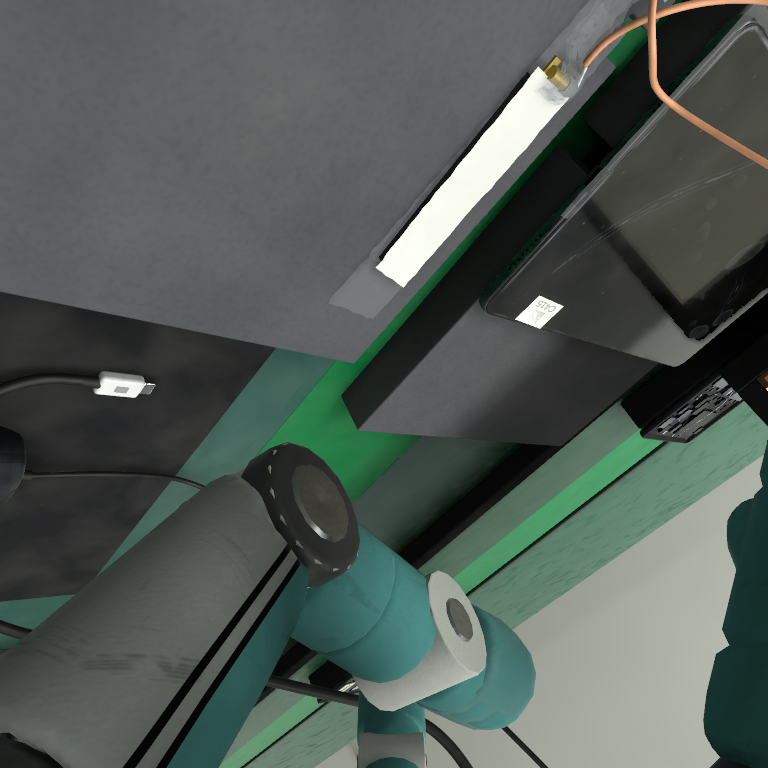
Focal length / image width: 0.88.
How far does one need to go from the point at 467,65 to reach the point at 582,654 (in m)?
2.290

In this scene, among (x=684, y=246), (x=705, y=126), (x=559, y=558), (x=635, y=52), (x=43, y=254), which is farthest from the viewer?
(x=559, y=558)

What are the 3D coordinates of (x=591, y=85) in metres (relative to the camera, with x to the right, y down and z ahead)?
(0.081, -0.116, 0.265)

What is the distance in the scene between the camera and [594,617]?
219.2 centimetres

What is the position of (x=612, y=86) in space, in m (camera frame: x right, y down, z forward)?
(0.102, -0.133, 0.305)

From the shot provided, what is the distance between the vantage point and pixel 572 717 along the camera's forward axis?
2207mm

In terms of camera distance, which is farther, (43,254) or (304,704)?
(304,704)

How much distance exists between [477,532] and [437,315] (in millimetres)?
429

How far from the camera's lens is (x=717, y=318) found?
0.471 metres

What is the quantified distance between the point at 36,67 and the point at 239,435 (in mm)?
250

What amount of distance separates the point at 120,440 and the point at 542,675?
2.268 meters

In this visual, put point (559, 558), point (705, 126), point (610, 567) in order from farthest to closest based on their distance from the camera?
1. point (610, 567)
2. point (559, 558)
3. point (705, 126)

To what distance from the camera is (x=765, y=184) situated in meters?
0.361

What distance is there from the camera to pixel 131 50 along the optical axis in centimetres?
18.5

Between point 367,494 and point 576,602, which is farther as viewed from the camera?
point 576,602

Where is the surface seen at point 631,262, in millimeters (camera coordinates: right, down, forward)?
(133, -65, 365)

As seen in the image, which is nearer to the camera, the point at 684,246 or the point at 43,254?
the point at 43,254

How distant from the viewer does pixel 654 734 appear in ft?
6.637

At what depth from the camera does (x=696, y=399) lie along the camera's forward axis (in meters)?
0.592

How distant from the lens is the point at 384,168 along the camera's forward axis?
0.254 metres

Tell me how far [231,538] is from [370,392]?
32.6 cm

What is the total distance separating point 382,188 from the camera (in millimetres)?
261

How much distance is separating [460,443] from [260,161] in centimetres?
35.0
